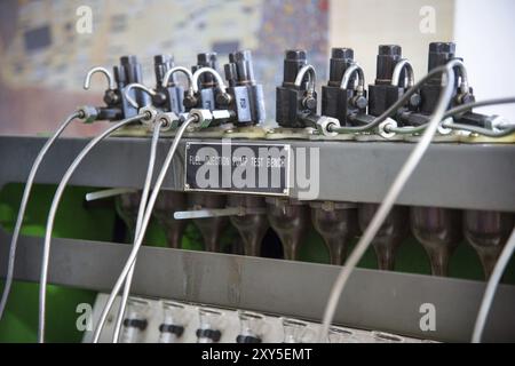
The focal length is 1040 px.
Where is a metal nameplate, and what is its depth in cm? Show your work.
Pixel: (237, 167)
Endpoints: (184, 165), (288, 169)
Apparent size = √((288 − 184)² + (169 − 165)²) = 104 px
True size ≈ 12.7 cm
Distance from the camera = focal length × true size / apparent size = 1040 × 12.7 / 104 = 127.0 cm
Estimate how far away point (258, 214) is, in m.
1.337
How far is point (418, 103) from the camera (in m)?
1.244
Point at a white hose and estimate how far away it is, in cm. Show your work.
Pixel: (389, 199)
Endpoints: (318, 339), (453, 64)
Apparent size = √((453 − 318)² + (339 − 64)²) = 306 px
True size ≈ 30.1 cm
Distance from the camera = focal length × true size / apparent size = 1040 × 30.1 / 306 = 102.3 cm
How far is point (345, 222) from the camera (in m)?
1.279
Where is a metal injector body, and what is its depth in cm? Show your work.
Pixel: (435, 88)
Endpoints: (426, 122), (445, 42)
Apparent size = √((445 − 426)² + (122 − 42)²) = 82 px
True size ≈ 9.7 cm
Distance from the camera = focal length × true size / apparent size = 1040 × 9.7 / 82 = 123.0 cm
